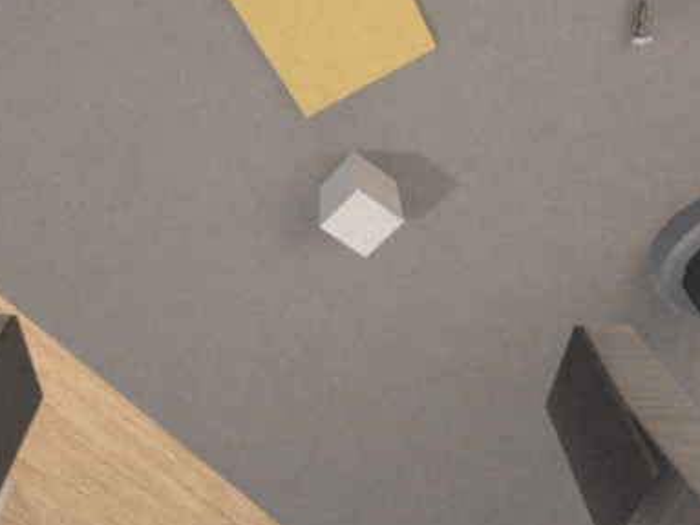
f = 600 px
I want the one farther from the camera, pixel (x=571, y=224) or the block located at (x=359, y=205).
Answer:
pixel (x=571, y=224)
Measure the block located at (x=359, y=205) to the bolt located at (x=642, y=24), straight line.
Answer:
approximately 160 mm
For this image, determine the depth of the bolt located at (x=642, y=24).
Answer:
approximately 286 mm
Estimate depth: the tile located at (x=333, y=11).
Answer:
approximately 277 mm
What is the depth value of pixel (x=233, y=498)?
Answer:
approximately 1997 mm
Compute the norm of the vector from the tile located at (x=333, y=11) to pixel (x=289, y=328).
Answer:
approximately 216 mm
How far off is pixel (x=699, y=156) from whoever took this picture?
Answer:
approximately 340 mm
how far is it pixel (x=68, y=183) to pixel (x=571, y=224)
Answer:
approximately 298 mm
